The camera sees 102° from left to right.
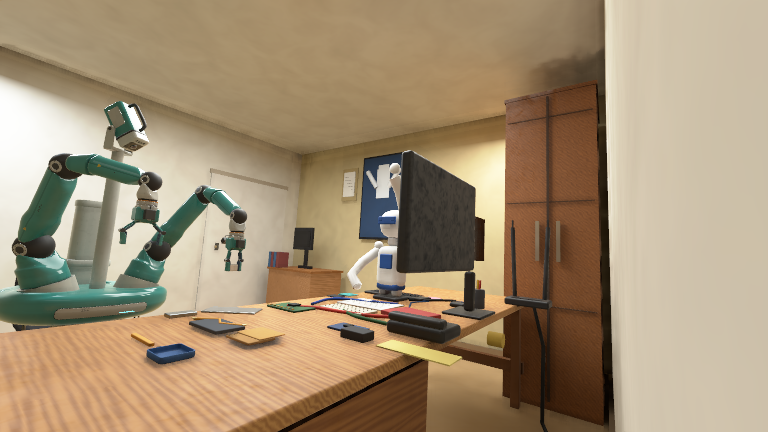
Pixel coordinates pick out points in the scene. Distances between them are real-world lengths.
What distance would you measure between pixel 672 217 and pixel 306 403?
26.46 inches

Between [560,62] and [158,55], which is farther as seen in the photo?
[158,55]

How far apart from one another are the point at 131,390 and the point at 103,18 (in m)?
3.06

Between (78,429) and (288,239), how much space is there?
502.3cm

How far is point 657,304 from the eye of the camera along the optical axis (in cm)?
13.6

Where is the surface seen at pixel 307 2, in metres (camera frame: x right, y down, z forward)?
(-0.519, -1.447, 2.135)

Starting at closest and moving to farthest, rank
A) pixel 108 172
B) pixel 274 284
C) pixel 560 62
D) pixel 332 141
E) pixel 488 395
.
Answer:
pixel 108 172 < pixel 488 395 < pixel 560 62 < pixel 274 284 < pixel 332 141

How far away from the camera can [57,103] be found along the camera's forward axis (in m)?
3.12

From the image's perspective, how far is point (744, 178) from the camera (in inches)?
1.88

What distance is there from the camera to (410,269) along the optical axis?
42.95 inches

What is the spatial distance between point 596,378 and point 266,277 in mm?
4349

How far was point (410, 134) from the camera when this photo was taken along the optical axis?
14.253ft

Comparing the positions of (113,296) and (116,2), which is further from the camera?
(116,2)

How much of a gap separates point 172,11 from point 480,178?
3.19 metres

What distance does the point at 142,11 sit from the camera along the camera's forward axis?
2.31 m

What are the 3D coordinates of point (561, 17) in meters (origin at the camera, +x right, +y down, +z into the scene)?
(1.207, -1.350, 2.142)

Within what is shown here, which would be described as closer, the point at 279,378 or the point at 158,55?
the point at 279,378

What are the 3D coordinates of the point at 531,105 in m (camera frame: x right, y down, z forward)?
(1.206, -0.904, 2.576)

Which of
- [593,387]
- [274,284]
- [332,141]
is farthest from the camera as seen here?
[332,141]

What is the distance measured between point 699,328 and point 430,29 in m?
2.67

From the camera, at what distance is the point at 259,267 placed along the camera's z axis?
15.984 ft

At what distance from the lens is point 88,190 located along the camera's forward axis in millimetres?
3298

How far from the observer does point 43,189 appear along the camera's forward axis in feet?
3.61
